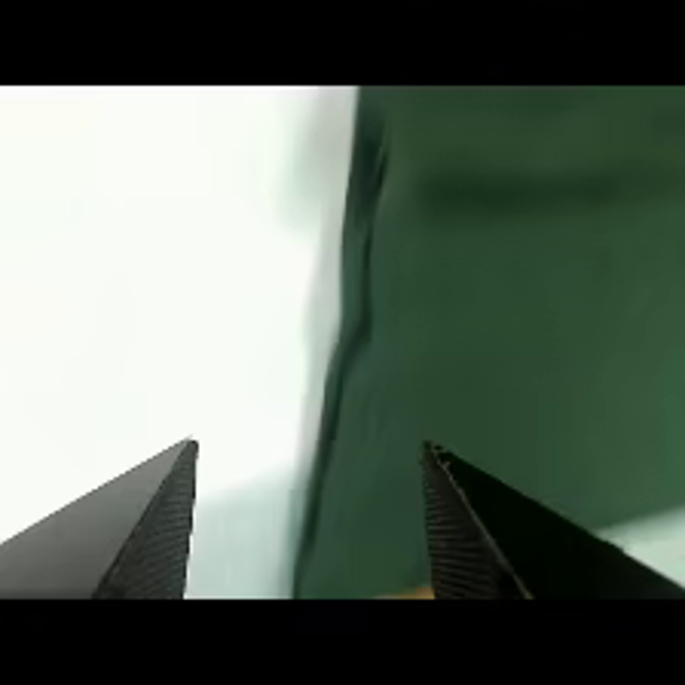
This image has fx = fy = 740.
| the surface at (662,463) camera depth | 0.435 meters |
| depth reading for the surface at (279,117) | 0.232 meters |
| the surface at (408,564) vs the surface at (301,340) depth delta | 0.100 meters |
